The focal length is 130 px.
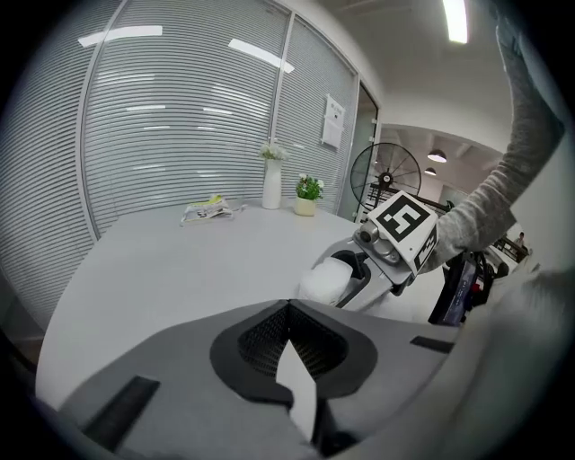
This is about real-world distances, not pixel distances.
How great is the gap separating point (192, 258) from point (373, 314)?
1.240ft

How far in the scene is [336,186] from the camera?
1.625 m

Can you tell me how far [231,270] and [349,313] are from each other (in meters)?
0.233

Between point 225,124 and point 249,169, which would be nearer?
point 225,124

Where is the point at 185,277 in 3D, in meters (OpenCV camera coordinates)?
(-0.196, 0.090, 0.213)

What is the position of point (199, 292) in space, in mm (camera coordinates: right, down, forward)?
(-151, 105, 191)

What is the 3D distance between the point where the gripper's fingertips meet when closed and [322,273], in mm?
73

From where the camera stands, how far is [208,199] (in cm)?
75.4

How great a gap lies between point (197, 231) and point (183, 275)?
19.8 centimetres

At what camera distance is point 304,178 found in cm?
63.1

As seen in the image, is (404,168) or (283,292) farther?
(404,168)

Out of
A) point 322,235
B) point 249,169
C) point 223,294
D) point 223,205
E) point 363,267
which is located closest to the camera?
point 363,267

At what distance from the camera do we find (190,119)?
50.2cm

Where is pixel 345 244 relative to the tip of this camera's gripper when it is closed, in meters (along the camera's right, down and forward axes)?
(0.085, -0.029, 0.103)

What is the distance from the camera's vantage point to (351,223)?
635mm

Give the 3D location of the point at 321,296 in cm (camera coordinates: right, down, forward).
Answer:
(3.8, 7.8, 14.6)

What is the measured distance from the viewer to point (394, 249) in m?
0.147

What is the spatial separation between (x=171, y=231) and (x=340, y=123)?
1716mm

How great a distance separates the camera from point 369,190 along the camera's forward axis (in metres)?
2.366

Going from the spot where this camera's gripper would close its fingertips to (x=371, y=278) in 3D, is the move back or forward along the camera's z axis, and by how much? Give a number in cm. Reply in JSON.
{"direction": "forward", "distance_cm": 4.5}

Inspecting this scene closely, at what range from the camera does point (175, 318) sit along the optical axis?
0.461ft

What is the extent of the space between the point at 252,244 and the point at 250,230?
0.295 feet

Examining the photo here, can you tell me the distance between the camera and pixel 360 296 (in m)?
0.150

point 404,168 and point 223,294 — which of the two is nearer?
point 223,294

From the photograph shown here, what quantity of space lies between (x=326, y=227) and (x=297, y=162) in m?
0.809

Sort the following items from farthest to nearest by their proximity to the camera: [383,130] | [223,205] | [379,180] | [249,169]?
[383,130]
[379,180]
[249,169]
[223,205]

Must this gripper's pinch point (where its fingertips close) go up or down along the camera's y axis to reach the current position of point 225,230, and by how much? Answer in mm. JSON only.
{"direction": "up", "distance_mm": 52}
